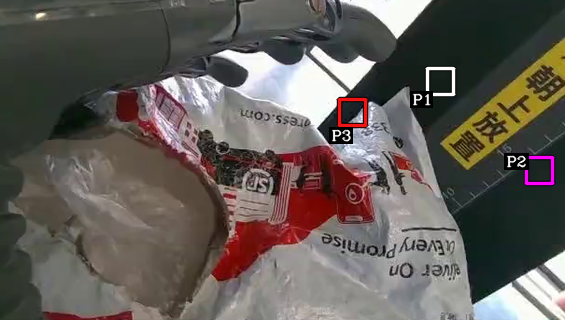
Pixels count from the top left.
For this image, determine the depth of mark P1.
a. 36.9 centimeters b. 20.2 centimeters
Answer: b
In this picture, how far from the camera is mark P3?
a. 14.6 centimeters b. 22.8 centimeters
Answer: b
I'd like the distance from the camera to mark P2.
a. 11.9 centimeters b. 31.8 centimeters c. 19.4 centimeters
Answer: c
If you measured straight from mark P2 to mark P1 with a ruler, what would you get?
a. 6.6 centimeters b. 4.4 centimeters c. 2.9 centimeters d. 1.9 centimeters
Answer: a
